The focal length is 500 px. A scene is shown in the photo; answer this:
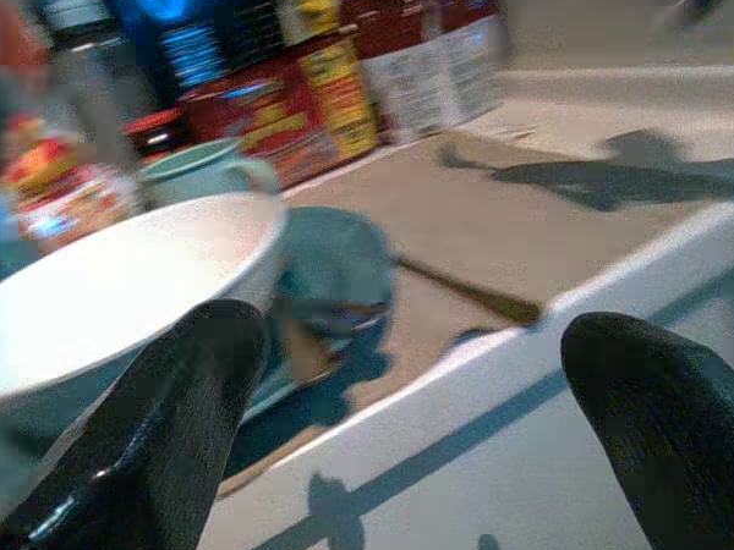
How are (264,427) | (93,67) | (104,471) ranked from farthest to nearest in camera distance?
(93,67) > (264,427) > (104,471)

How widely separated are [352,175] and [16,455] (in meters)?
0.365

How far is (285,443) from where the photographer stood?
20.0 cm

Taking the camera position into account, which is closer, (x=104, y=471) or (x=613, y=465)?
(x=104, y=471)

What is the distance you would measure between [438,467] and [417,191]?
0.228 meters

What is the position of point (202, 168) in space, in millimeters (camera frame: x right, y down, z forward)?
(-119, -78, 364)

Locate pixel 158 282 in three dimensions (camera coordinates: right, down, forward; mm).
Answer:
(-114, 4, 275)

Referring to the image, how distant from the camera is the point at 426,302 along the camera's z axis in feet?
0.845

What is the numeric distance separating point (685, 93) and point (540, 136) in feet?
0.370

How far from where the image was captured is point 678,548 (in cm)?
6.8

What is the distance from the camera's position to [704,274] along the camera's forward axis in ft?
0.860

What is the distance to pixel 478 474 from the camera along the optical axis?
271mm

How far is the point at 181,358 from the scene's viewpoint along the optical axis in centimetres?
7.2

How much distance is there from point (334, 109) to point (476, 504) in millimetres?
392

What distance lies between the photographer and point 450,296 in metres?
0.257

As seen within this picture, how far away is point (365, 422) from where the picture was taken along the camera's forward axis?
0.662 ft

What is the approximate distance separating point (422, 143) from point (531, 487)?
348 mm

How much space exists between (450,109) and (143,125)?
31.9cm

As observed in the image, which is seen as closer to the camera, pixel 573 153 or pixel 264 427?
pixel 264 427

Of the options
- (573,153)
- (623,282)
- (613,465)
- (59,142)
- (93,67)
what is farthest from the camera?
(93,67)

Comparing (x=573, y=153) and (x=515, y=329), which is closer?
(x=515, y=329)

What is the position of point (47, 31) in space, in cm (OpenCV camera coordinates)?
(-31.9, -24.3, 50.2)

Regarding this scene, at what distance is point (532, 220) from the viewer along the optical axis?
307 mm
